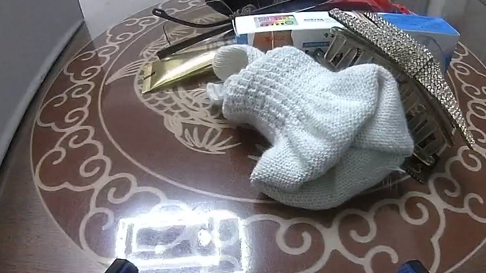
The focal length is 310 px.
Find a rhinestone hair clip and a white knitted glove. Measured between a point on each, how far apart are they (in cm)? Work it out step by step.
Rhinestone hair clip: at (407, 65), depth ≈ 11.6 cm
White knitted glove: at (318, 124), depth ≈ 10.9 cm
Difference in the image plane ≈ 5.1 cm
Depth difference = 11.6 − 10.9 = 0.7 cm
Distance = √(difference in the image plane² + depth difference²) = √(5.1² + 0.7²) = 5.1 cm
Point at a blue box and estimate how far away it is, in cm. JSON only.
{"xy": [422, 30], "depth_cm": 15.2}
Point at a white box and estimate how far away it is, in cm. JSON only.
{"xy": [276, 25], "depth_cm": 14.8}
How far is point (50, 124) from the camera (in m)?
0.169
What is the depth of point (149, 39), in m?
0.225
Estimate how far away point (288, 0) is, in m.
0.168
